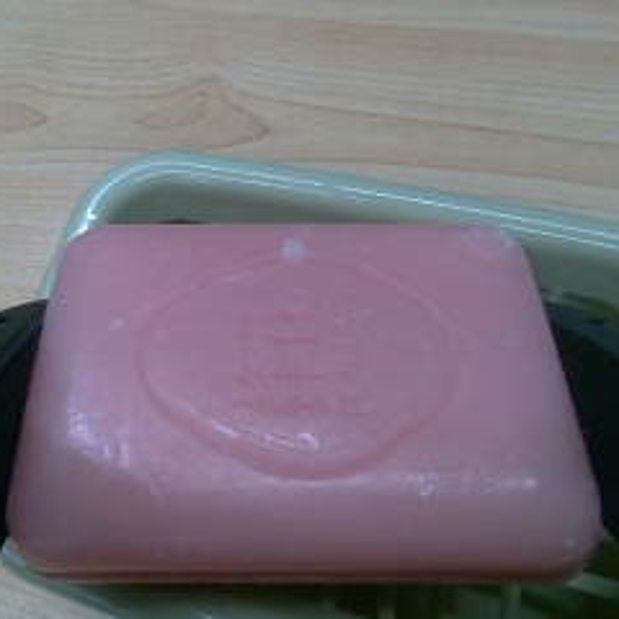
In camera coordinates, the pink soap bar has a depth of 7 cm.
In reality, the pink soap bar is 5 cm wide.
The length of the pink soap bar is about 7 cm.
